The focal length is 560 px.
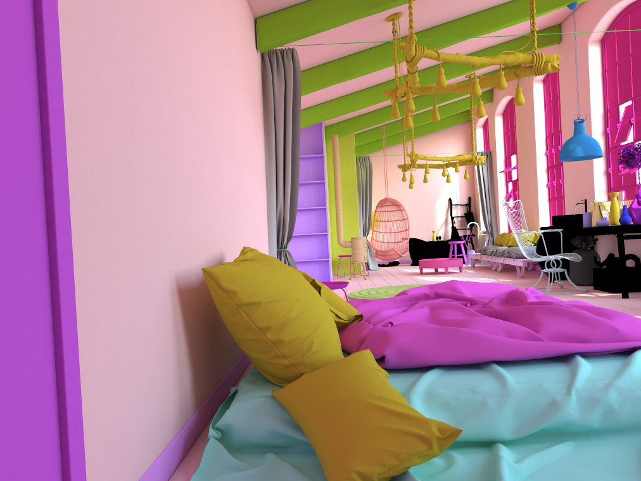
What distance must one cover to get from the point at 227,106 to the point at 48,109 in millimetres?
2416

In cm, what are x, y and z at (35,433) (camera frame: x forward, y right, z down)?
(124, -63, 43)

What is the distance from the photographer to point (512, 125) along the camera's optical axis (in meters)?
12.6

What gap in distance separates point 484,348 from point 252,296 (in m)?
1.06

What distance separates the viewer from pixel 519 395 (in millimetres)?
2243

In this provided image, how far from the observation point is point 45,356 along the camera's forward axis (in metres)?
1.30

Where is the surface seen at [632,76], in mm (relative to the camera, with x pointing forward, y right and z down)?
(7504, 4159, -2178)

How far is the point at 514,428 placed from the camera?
2.18 metres

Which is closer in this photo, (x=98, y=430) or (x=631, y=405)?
(x=98, y=430)

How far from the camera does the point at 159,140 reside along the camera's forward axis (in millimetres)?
2205

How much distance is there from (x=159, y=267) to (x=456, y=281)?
94.6 inches

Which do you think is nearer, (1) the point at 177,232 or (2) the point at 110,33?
(2) the point at 110,33

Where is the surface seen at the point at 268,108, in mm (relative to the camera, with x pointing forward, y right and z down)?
(5594, -519, -1314)

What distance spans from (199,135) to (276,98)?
284cm

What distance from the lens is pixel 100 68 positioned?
5.48ft

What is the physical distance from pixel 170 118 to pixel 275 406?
4.18ft

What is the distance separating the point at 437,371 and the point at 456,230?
13.1m

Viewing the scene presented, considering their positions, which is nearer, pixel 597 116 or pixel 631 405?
pixel 631 405

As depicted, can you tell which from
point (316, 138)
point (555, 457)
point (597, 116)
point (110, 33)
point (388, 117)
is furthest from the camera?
point (388, 117)

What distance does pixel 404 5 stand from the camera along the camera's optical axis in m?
6.17

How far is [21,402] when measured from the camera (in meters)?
1.19

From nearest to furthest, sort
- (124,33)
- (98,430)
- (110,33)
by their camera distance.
(98,430)
(110,33)
(124,33)

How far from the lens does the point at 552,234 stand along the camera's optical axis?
26.9 feet
